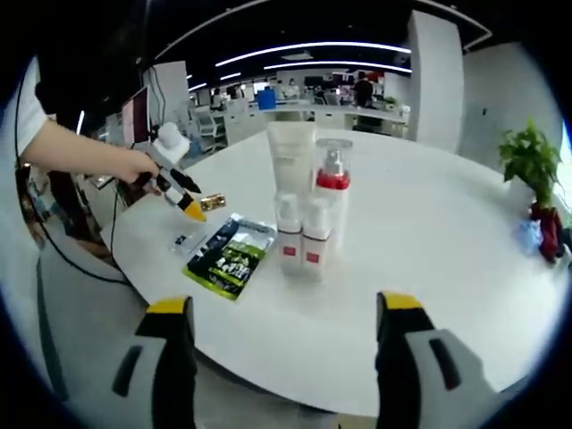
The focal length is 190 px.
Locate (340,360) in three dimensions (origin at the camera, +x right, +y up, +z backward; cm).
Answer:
(5.9, -15.7, -14.7)

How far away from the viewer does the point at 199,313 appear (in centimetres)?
20.3

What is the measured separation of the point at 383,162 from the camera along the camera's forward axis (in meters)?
0.57

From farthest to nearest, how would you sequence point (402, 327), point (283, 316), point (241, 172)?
point (241, 172) > point (283, 316) > point (402, 327)

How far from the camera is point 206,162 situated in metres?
0.70

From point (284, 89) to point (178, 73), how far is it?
3117 millimetres

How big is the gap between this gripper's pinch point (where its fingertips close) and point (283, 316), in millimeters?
100

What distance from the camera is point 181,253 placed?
11.63 inches

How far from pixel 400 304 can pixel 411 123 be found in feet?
9.84

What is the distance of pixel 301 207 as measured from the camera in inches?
7.47

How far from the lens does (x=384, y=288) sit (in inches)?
8.37

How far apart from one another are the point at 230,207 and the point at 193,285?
0.670ft

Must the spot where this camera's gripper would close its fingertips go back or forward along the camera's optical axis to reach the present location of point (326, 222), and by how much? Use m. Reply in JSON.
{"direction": "forward", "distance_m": 0.058}

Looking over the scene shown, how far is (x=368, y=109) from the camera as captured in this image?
2.56 metres

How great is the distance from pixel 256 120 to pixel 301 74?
11.941 ft

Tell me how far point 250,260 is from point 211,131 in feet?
11.27

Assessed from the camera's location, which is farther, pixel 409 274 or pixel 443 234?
pixel 443 234

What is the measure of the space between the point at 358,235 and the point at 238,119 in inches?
114.38

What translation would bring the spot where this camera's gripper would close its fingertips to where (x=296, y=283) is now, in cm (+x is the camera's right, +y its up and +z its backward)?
(0.4, -3.9, -11.0)

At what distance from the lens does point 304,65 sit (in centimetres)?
437.1

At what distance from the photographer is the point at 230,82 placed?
451.6 cm

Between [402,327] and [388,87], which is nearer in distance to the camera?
[402,327]

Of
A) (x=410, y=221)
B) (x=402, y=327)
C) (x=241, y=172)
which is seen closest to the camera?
(x=402, y=327)

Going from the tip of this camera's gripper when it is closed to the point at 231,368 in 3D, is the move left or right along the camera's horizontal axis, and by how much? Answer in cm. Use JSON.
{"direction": "left", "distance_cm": 6.8}

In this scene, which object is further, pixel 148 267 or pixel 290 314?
pixel 148 267

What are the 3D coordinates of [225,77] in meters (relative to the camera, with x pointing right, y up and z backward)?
(-1.769, 4.093, -4.346)

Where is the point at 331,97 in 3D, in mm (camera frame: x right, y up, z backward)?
(914, 2262, -3092)
